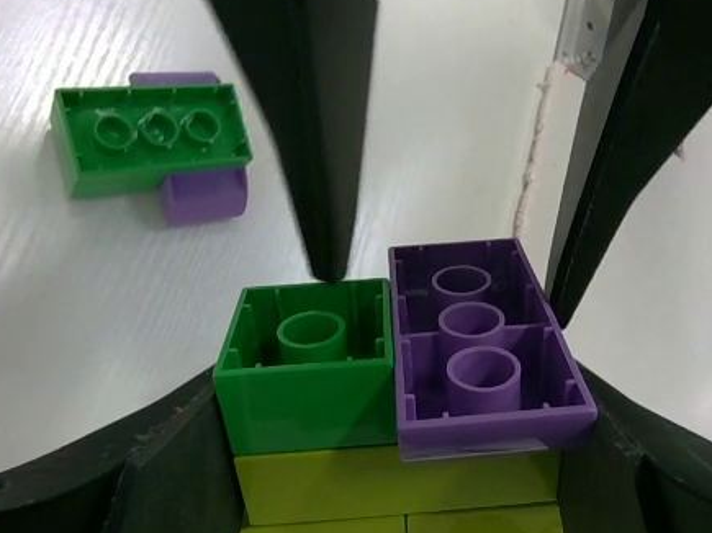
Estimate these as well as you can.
> Image-space vertical direction needed to move the purple brick @ (488, 378) onto the green lego @ (125, 138): up or down?
up
> Moving the purple brick @ (488, 378) toward the green lego @ (125, 138): is that a move to the left or to the right in this view?
left
> From the camera's viewpoint, does the green lego @ (125, 138) sit closer or farther than the purple brick @ (488, 378)?
farther
